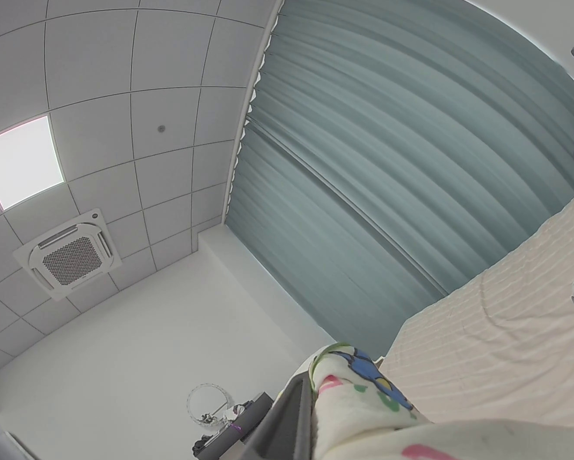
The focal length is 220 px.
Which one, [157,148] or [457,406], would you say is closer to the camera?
[457,406]

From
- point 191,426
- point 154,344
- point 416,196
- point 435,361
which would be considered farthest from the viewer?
point 154,344

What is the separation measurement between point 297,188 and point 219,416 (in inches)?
104.64

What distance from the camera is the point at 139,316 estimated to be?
253.2cm

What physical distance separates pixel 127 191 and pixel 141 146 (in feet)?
1.56

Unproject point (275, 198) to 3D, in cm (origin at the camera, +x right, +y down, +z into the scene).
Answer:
(-13.0, -34.7, 249.3)

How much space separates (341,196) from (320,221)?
37.3 cm

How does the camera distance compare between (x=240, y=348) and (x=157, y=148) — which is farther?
(x=240, y=348)

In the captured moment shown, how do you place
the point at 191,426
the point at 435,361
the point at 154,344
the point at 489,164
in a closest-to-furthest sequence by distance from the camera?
the point at 435,361
the point at 489,164
the point at 191,426
the point at 154,344

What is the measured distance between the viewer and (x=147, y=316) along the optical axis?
2564mm

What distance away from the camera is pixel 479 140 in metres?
1.04

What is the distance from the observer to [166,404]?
1.95 metres

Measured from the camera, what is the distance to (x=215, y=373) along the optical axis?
7.681ft

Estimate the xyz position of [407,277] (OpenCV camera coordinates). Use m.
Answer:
(1.004, 0.380, 1.685)

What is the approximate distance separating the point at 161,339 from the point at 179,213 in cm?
157.4

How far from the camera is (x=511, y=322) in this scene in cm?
53.4

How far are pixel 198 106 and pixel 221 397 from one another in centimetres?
307.0

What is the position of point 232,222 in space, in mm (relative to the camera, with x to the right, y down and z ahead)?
(-818, -113, 3358)

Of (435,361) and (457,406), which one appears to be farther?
(435,361)

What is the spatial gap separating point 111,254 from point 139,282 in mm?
789

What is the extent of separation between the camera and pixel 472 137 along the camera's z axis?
106.1 cm

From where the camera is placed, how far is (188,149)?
2185mm

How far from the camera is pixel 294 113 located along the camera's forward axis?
193.3 centimetres
